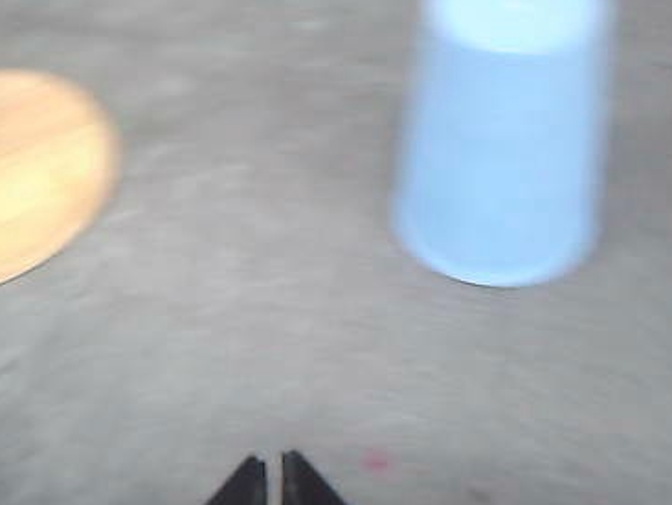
> How far back from the lens is pixel x=362, y=408? Tell me briefly.
Around 320 mm.
> How much more remote from the camera is pixel x=267, y=147 than pixel x=133, y=428? Answer in a sentence.
It's 99 mm deeper.
> distance from camera to the inverted cup at x=507, y=120? Answer in a sentence.
Its depth is about 300 mm.
> From where this photo was taken, how far away is pixel x=636, y=213? Answer in a sentence.
It's about 377 mm away.
